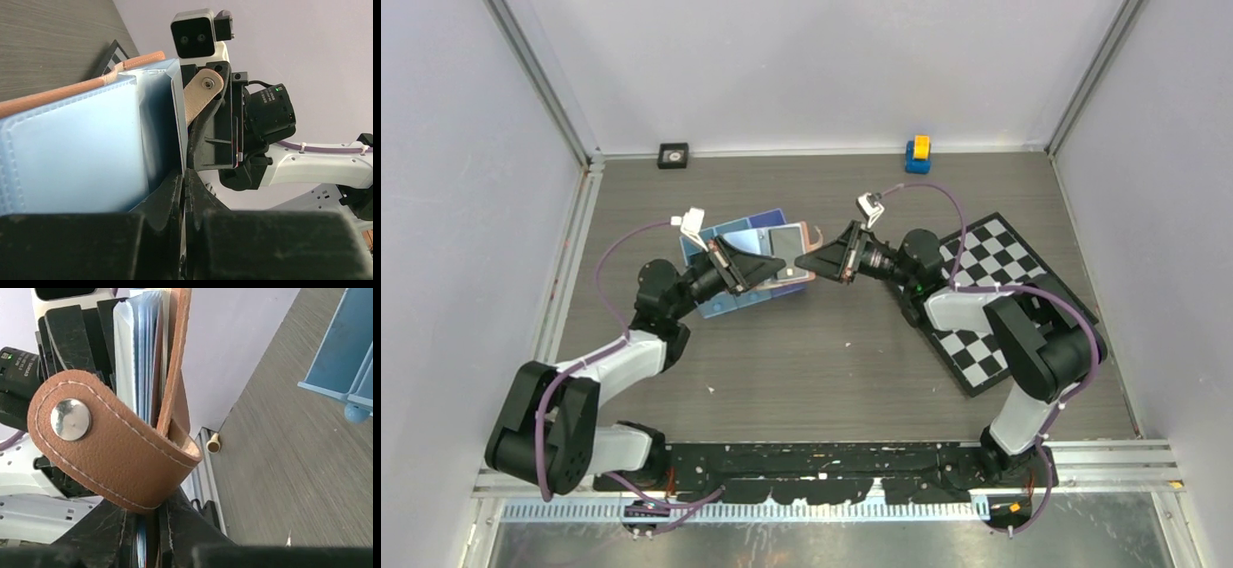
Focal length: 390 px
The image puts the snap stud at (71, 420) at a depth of 8 centimetres.
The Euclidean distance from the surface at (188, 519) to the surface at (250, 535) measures 42 centimetres.
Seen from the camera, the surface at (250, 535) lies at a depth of 49 centimetres.
